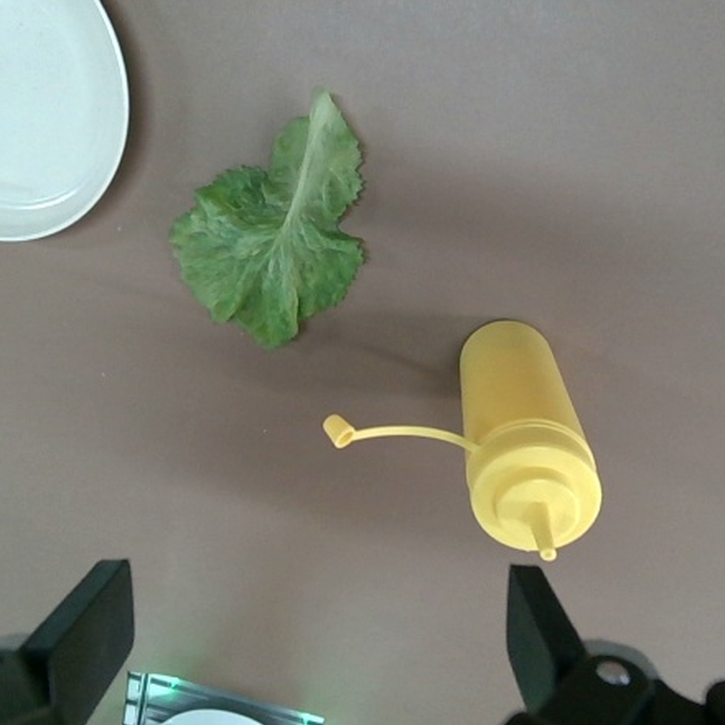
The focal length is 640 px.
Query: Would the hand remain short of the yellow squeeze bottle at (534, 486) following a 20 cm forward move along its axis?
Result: no
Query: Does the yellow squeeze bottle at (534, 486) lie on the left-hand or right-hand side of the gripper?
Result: right
